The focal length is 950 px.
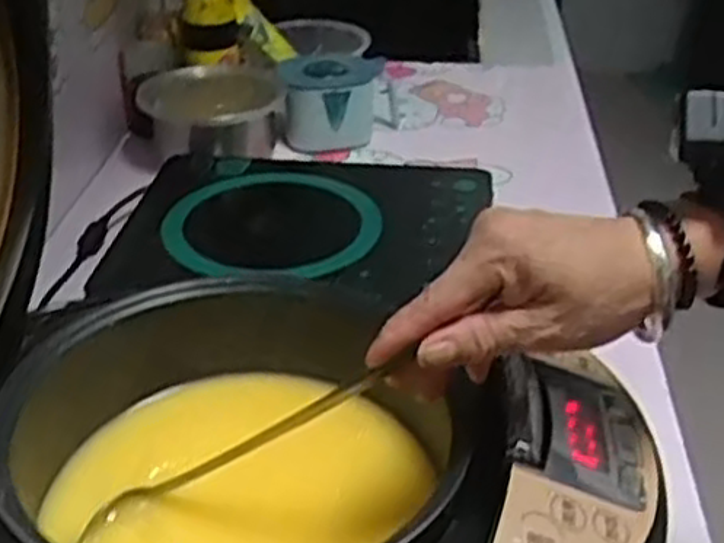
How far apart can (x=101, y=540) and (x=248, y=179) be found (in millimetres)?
528

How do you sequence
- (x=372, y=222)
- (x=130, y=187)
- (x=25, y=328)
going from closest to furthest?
(x=25, y=328) < (x=372, y=222) < (x=130, y=187)

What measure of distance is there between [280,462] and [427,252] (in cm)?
38.0

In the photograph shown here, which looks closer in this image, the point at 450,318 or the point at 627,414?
the point at 450,318

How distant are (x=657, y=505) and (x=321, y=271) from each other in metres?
0.429

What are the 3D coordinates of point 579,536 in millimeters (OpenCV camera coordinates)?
(88, 108, 402)

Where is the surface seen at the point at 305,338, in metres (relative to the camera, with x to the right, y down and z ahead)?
(-0.035, 0.040, 0.578)

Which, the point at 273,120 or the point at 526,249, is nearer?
the point at 526,249

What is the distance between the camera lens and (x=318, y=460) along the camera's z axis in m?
0.511

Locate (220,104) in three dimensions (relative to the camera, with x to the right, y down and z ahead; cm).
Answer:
(-15.5, -18.3, 102.3)

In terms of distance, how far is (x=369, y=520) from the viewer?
49.9 cm

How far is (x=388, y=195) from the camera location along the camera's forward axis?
923mm

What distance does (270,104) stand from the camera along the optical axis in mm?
1045

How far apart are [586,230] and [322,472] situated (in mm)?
199

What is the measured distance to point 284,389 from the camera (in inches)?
22.57

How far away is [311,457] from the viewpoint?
0.511 m

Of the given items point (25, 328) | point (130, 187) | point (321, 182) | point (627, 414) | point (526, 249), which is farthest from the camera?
point (130, 187)

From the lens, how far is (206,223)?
37.09 inches

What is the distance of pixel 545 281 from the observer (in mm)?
389

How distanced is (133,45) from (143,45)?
0.039ft

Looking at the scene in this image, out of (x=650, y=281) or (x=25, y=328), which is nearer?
(x=650, y=281)

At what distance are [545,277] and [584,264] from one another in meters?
0.016

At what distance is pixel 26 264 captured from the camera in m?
0.522
